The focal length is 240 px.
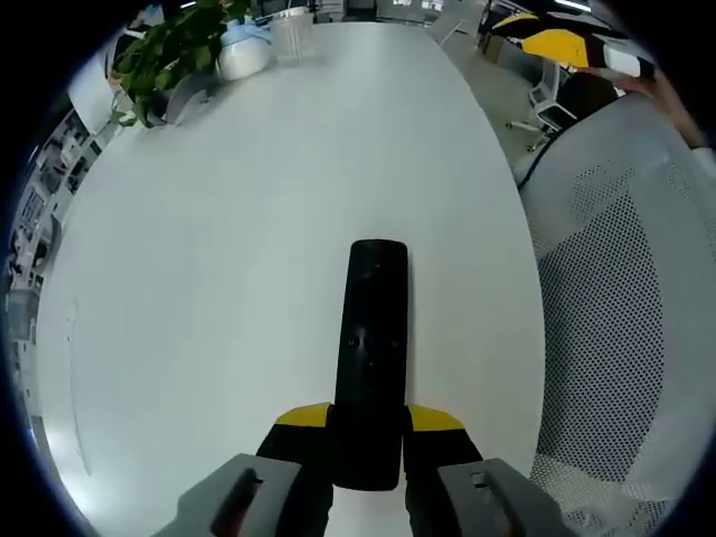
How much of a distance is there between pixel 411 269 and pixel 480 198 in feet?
0.334

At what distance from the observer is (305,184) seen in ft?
0.607

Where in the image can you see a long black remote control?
(374, 324)

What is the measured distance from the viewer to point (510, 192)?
0.193 metres

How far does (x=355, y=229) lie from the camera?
0.172 m

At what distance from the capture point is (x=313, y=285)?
0.157 metres

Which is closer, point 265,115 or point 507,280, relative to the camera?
point 507,280

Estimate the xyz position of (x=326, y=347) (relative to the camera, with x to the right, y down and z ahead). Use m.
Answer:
(-0.028, 0.039, 0.145)

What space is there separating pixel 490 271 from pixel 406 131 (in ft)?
0.568

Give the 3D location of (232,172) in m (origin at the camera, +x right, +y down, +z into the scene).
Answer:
(-0.140, -0.115, 0.190)

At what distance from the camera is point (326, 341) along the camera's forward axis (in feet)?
0.480

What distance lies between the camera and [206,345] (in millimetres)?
140

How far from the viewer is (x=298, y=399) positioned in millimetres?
133

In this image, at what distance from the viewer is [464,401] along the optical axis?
13.6cm

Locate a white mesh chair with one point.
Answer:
[627,336]

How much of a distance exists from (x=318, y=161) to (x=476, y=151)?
170mm

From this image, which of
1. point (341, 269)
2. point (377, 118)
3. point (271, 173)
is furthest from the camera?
point (377, 118)

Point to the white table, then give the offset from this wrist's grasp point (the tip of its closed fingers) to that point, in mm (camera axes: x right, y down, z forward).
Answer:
(224,224), offset (-123, -104, 46)

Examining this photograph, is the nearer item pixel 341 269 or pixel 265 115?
pixel 341 269

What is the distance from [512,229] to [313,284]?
6.83 inches
